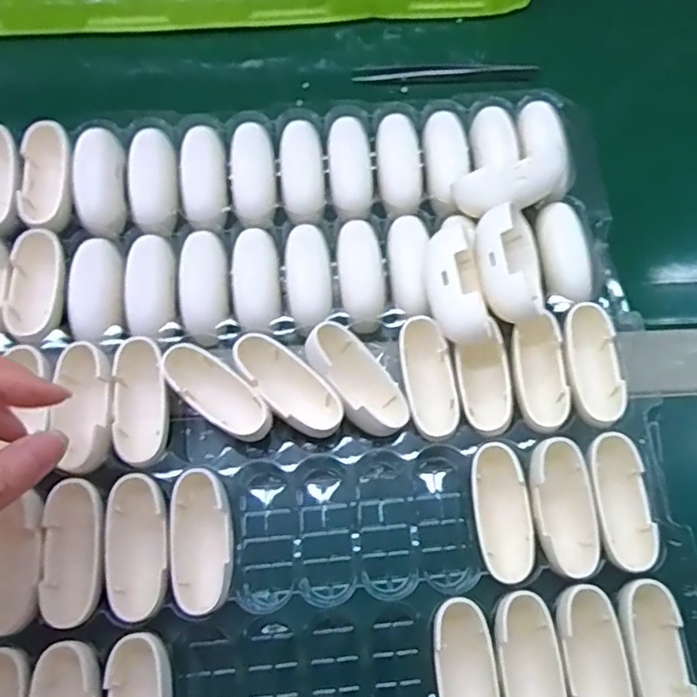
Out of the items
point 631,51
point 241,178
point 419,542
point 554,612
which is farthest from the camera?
point 631,51

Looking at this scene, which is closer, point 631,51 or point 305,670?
point 305,670

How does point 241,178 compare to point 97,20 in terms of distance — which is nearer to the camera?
point 241,178

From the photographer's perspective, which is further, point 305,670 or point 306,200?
point 306,200

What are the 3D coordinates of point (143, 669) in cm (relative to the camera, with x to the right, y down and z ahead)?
(-9.7, 15.2, 29.5)

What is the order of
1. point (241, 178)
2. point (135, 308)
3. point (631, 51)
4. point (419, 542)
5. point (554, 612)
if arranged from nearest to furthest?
point (554, 612)
point (419, 542)
point (135, 308)
point (241, 178)
point (631, 51)

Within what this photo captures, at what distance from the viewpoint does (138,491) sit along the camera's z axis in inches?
12.94

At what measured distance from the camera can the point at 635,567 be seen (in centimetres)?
30.2

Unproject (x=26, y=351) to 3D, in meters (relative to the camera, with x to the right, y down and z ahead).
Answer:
(-0.175, 0.002, 0.352)

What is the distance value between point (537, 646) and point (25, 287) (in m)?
0.34

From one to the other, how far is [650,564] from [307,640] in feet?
0.58

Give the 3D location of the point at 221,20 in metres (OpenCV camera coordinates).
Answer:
(-0.090, -0.233, 0.467)

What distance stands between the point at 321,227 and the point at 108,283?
13.1 centimetres

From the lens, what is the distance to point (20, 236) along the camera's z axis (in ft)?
1.25

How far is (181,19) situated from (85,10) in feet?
0.22

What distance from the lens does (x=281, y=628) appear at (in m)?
0.32

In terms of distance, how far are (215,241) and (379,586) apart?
223 mm

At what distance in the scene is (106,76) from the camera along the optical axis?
526 millimetres

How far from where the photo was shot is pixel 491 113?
411 mm

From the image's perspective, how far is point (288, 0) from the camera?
0.46m

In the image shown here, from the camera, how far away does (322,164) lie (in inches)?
16.14

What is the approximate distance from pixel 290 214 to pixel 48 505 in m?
0.21

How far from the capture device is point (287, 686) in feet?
1.01
